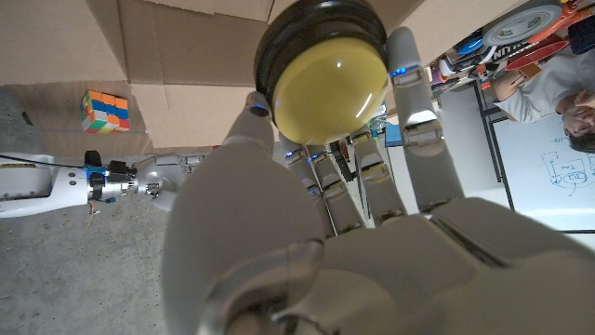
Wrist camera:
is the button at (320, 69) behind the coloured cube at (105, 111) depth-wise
no

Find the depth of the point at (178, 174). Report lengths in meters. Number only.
0.460

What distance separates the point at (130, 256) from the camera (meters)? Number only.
0.713

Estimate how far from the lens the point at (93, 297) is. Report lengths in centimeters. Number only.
63.8

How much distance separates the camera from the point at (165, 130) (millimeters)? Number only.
315

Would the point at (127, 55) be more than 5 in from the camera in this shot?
yes

